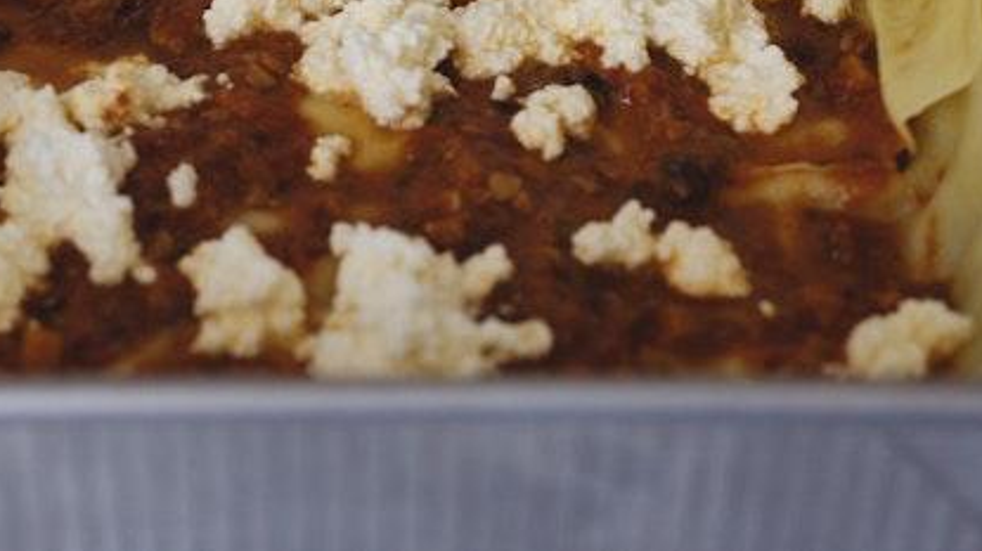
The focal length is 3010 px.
The real-world distance between the point at column 751, row 62 and the white cheese crumb located at column 415, row 310 is approximately 11.5 cm.
The white cheese crumb located at column 415, row 310 sits 55.0 cm from the camera.
distance from the point at column 940, row 34 to the point at column 34, row 266 is roughly 18.9 cm
